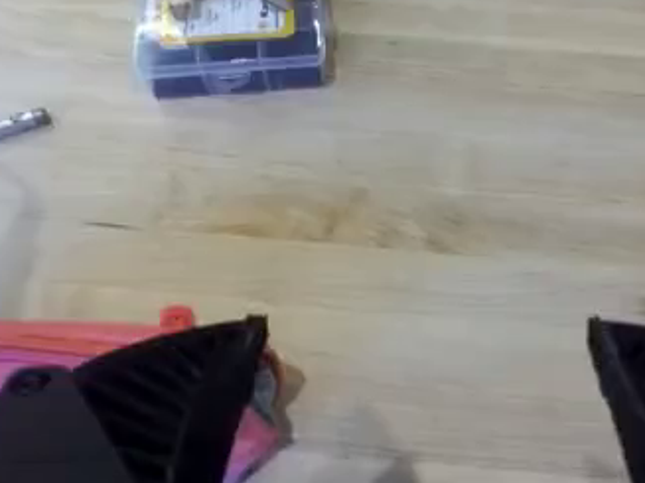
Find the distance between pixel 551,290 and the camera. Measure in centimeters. 45.6 cm
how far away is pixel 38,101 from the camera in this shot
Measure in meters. 0.570 m
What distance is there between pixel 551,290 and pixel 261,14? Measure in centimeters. 28.6 cm
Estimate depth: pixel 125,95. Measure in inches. 22.2 in
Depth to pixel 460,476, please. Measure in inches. 16.1 in
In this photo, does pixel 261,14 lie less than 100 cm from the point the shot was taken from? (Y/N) Y
